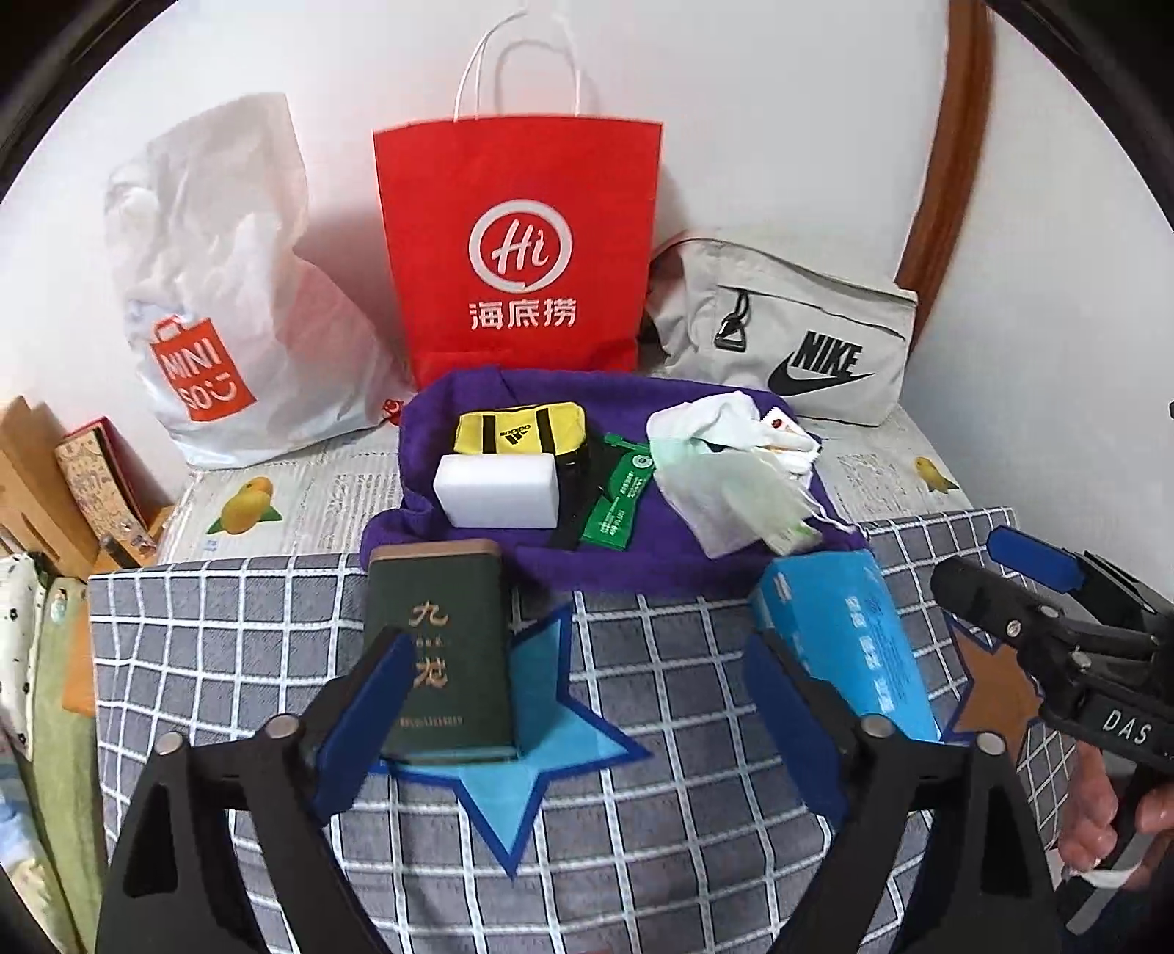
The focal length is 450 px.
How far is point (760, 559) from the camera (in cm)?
29.0
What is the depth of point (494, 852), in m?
0.194
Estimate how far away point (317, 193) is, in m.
0.321
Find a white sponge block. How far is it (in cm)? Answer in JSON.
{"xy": [499, 492], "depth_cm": 29.8}
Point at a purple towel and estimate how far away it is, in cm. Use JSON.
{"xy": [662, 561], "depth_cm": 28.3}
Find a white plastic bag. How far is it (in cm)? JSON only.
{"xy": [258, 362], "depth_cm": 26.5}
